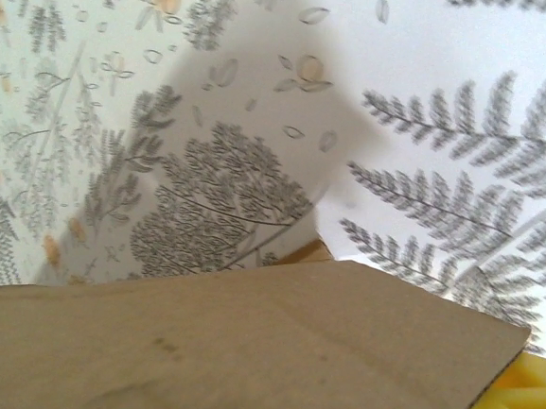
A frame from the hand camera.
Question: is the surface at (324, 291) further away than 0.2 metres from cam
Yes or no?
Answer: No.

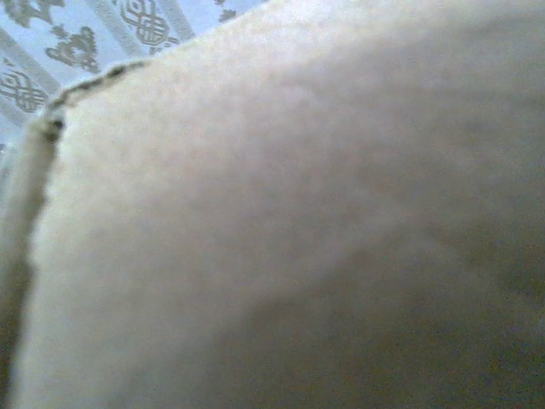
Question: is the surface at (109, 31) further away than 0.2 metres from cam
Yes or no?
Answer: Yes.

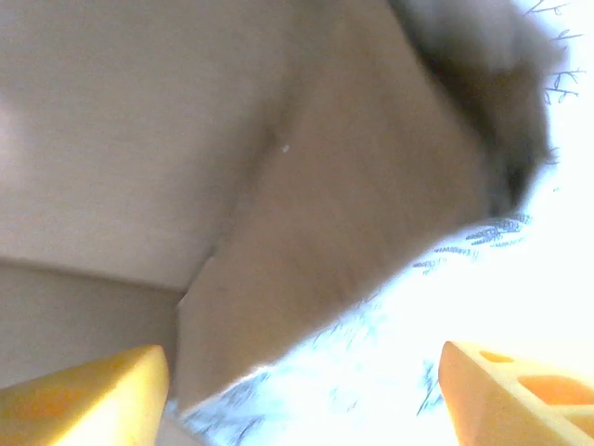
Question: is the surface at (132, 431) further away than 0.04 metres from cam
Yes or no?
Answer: Yes.

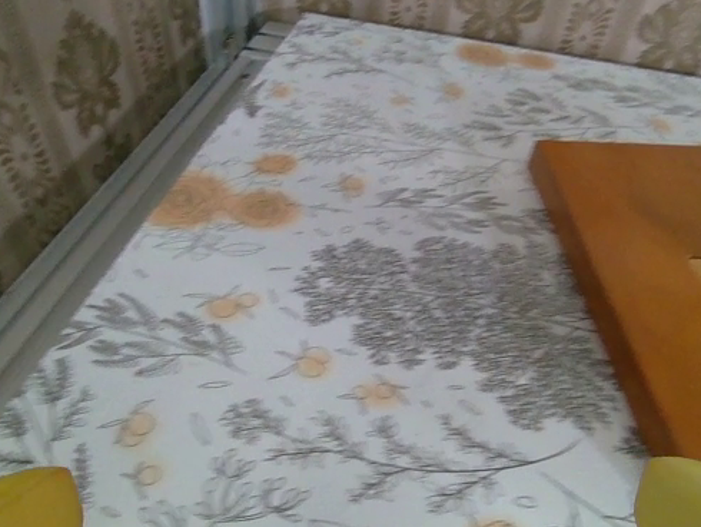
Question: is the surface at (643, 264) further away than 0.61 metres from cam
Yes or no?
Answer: No.

